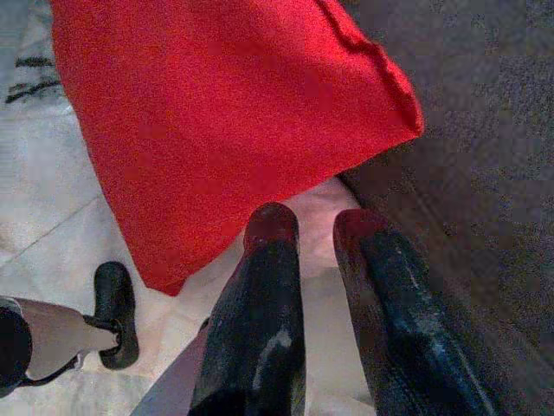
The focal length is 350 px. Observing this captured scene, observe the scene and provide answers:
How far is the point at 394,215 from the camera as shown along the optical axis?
0.302m

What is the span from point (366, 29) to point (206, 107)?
0.379 ft

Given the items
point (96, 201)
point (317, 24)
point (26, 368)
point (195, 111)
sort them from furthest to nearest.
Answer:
point (96, 201) → point (26, 368) → point (195, 111) → point (317, 24)

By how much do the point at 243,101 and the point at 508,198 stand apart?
7.03 inches

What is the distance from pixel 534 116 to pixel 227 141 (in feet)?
0.619

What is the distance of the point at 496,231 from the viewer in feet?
0.761

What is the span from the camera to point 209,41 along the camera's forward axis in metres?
0.210

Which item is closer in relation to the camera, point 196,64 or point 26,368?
point 196,64

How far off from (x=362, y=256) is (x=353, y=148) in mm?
131

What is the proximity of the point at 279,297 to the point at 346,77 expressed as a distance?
151mm

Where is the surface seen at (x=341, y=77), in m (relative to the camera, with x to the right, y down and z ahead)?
(0.035, -0.066, 0.183)

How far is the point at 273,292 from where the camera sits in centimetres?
6.1

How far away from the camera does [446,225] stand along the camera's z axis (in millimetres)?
256

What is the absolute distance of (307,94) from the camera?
193 mm

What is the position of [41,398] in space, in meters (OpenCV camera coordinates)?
(-0.440, 0.366, 0.658)

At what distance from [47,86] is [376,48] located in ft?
2.485

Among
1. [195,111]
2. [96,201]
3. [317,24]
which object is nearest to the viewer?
[317,24]

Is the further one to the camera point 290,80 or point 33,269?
point 33,269

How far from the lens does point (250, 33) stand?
194 mm

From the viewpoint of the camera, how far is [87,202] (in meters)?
0.678

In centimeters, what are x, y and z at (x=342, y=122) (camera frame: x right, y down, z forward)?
(3.6, -4.4, 19.0)

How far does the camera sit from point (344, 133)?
0.191 meters

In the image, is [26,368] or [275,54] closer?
[275,54]
